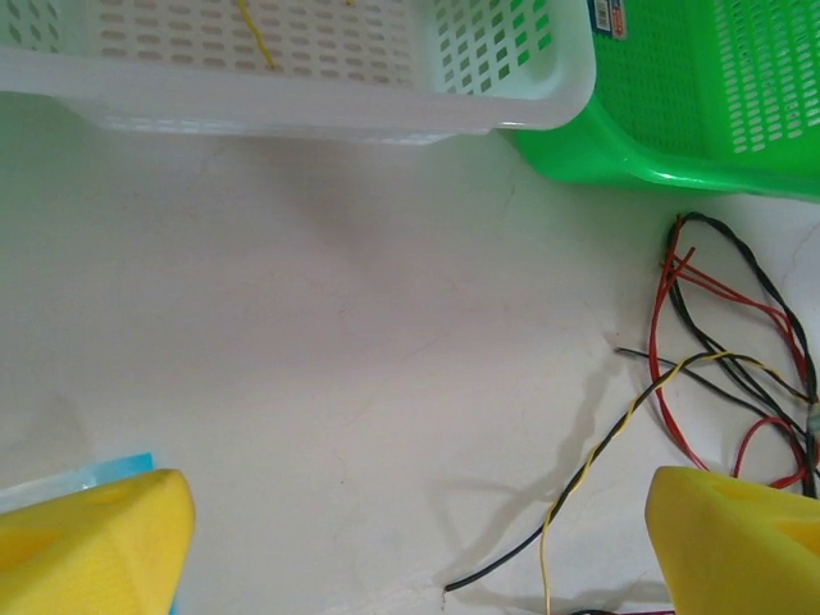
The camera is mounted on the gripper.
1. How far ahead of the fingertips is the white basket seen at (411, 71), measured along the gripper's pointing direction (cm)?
~27.7 cm
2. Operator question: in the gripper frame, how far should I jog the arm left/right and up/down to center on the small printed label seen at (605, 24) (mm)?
right: 146 mm, up: 101 mm
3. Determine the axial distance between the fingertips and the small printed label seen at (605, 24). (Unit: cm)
~37.4 cm
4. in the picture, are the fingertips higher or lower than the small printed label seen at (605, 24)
lower
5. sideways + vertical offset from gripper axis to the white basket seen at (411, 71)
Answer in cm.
left: 0.3 cm, up: 6.9 cm
